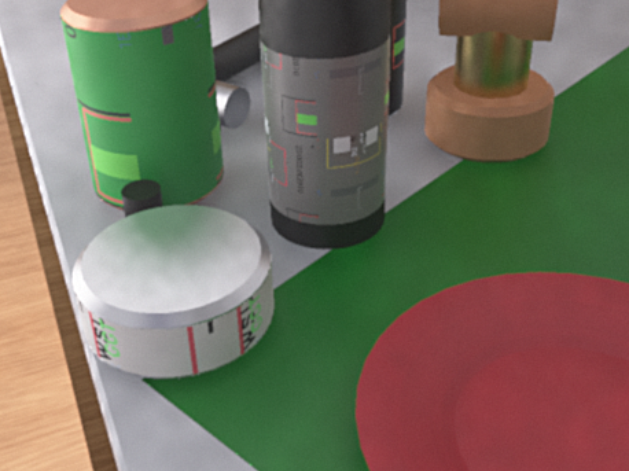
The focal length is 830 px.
What is the distance between the bottle at (326, 70) and the can at (175, 291), measured point to point? 0.115 m
Identify whichever of the bottle at (326, 70) and the plate at (592, 445) lies farther from the camera. The bottle
Camera-wise, the can at (175, 291) or point (105, 143), which is closer? The can at (175, 291)
Guess how far point (15, 46) is from the lens. 0.646 m
Estimate the distance from the camera to point (132, 293). 0.331 m
Where along the depth axis is point (396, 403), counting from the camera? 0.313 m
What's the straight distance from point (495, 173) over to point (15, 46)? 0.402 m
Estimate, in the real 3D scene, the distance from the plate at (592, 445) to point (396, 403). 0.070 m
